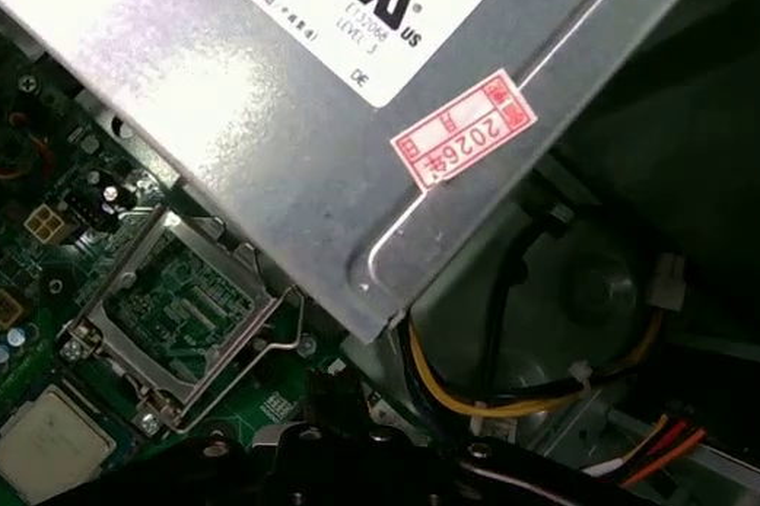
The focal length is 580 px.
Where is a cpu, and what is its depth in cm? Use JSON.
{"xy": [50, 444], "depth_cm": 18.6}
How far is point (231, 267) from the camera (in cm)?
18.6
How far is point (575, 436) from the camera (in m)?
0.205
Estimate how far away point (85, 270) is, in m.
0.197
